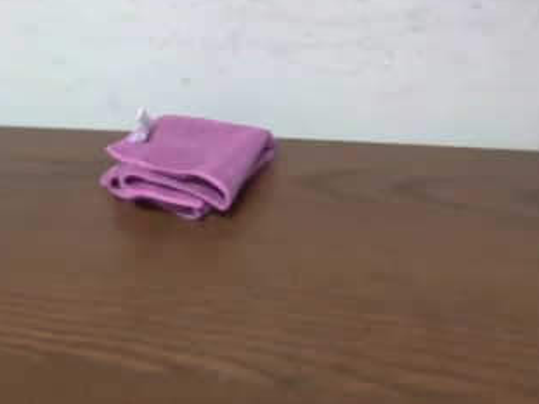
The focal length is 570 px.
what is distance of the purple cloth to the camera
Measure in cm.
45.2
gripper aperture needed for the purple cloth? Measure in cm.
11.6
